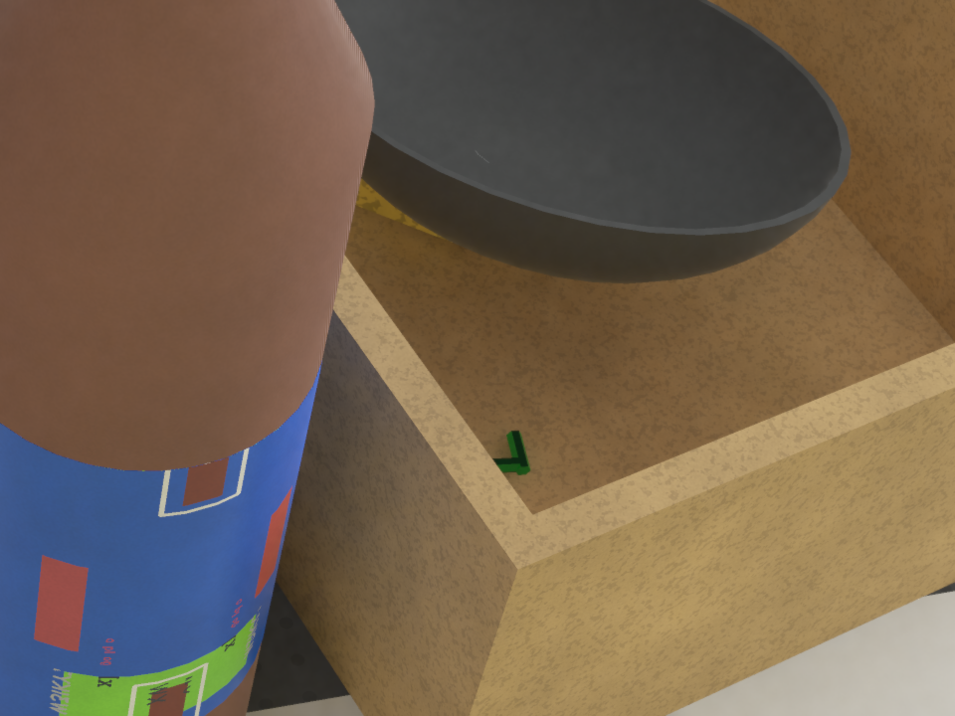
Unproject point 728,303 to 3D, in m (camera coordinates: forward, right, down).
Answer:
(0.863, 0.081, -0.018)

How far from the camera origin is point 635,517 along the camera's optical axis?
65.0 cm

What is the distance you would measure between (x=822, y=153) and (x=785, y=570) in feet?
0.462

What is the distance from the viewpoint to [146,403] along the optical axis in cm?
57.0

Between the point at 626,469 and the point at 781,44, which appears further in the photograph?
the point at 781,44

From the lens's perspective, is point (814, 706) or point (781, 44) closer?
point (814, 706)

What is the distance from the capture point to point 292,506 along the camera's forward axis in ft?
2.420

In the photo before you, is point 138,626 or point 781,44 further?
point 781,44

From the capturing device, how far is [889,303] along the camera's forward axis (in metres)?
0.876

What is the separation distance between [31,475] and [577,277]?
8.00 inches

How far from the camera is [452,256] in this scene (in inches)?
33.65

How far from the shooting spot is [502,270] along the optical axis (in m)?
0.855

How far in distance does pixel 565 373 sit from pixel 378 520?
15.4cm

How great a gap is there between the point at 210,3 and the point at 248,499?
0.473ft

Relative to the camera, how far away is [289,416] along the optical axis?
60.5 cm

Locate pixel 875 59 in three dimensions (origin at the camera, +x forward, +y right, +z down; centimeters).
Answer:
(85.9, 12.8, -9.6)

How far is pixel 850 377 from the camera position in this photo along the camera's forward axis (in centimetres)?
85.2

